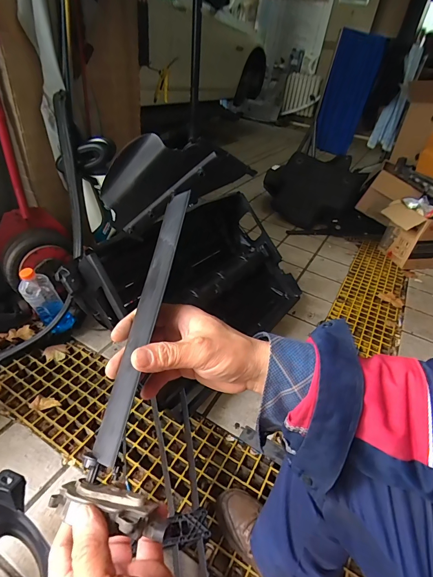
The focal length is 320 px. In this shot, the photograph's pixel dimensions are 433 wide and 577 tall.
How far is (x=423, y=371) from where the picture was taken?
344 millimetres

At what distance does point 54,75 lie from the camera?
1021 millimetres

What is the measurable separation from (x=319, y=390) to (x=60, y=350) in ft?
3.415

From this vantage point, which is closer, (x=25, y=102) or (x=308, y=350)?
(x=308, y=350)

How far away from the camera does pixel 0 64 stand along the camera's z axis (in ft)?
3.189

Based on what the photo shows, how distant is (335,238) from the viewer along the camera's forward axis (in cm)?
214.8

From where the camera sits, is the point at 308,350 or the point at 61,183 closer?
the point at 308,350

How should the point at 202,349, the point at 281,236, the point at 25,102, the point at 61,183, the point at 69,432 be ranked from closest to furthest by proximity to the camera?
the point at 202,349 → the point at 69,432 → the point at 25,102 → the point at 61,183 → the point at 281,236

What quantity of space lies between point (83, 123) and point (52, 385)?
0.911 m

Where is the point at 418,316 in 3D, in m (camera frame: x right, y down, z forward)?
(0.963, 0.133, 1.533)

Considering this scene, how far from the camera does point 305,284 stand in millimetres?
1662

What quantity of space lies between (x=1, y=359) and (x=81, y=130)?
0.842 meters

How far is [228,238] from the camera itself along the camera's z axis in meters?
1.403

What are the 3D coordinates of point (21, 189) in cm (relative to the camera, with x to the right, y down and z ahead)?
(-70.9, -36.2, 117.2)

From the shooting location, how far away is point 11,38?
3.120 feet

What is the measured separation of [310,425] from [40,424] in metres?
0.872

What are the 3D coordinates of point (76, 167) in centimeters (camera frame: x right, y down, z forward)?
(-50.8, -44.0, 116.6)

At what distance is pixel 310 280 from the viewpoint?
1718mm

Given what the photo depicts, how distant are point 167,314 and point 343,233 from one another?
2.087 m

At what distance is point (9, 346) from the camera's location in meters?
1.101

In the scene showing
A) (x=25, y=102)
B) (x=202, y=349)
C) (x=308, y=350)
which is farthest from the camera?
(x=25, y=102)

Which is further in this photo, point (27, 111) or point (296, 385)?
point (27, 111)

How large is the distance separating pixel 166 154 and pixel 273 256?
109.2 cm
